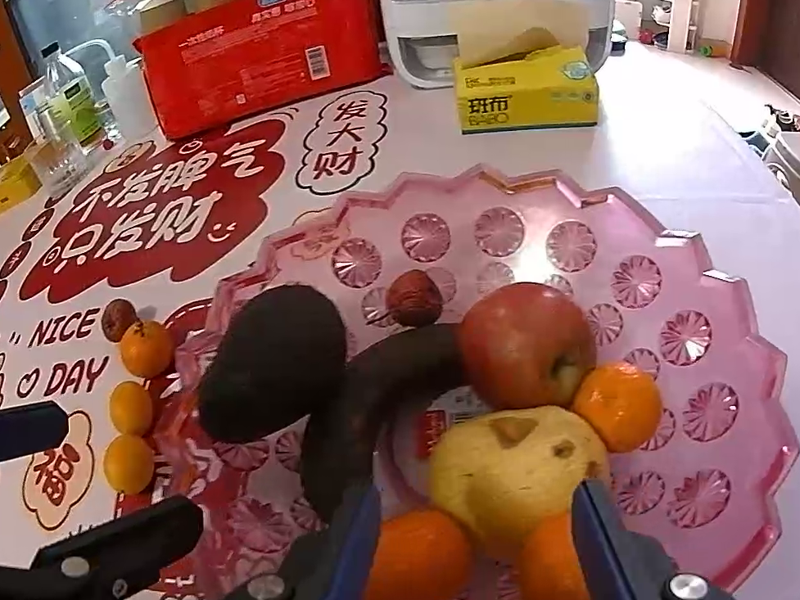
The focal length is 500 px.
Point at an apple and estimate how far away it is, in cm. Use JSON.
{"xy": [527, 345], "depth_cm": 21.7}
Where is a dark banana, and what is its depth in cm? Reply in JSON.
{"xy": [359, 411], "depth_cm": 22.5}
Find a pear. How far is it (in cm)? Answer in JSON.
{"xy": [515, 468], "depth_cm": 17.5}
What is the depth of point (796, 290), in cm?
30.7
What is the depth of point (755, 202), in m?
0.368
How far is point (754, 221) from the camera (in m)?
0.352
